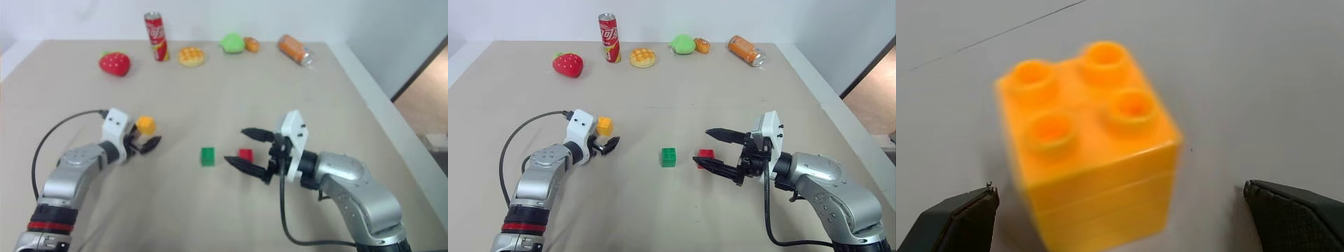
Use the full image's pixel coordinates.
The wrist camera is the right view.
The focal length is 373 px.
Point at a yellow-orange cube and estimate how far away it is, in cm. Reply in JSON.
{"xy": [1088, 149], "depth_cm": 7.3}
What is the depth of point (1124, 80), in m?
0.084
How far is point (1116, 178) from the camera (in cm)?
7.6
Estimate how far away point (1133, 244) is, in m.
0.096
